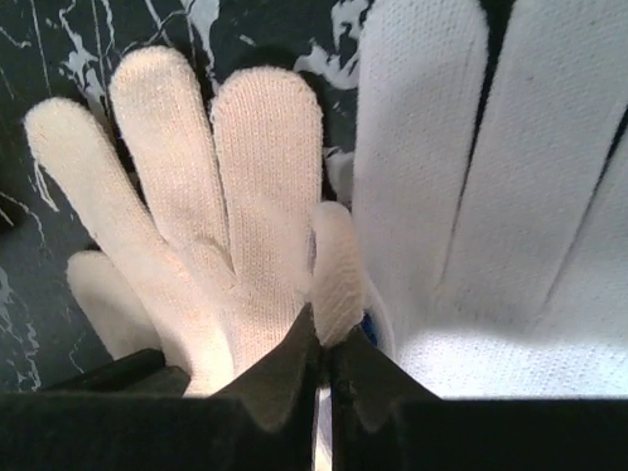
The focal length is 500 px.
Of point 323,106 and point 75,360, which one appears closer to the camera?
point 323,106

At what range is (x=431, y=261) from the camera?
133 mm

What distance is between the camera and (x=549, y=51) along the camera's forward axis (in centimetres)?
10.4

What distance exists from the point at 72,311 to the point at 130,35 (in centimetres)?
11.9

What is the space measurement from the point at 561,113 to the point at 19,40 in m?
0.157

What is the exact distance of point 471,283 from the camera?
13.1 centimetres

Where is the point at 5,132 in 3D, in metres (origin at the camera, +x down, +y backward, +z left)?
(-0.036, -0.176, 0.106)

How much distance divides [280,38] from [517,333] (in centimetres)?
10.0

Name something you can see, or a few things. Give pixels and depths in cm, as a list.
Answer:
- white glove (539, 193): 11.5 cm

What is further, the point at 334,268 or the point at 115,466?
the point at 334,268

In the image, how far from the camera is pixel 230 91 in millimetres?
130

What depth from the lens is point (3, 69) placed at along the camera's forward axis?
16.4cm

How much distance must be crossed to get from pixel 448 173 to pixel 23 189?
153 mm

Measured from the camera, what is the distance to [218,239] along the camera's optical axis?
0.152m

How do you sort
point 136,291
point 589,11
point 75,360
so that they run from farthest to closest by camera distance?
point 75,360
point 136,291
point 589,11

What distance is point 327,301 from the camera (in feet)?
0.430

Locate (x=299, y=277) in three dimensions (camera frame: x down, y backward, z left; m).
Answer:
(0.012, -0.144, 0.004)

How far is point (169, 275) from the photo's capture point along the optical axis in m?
0.165
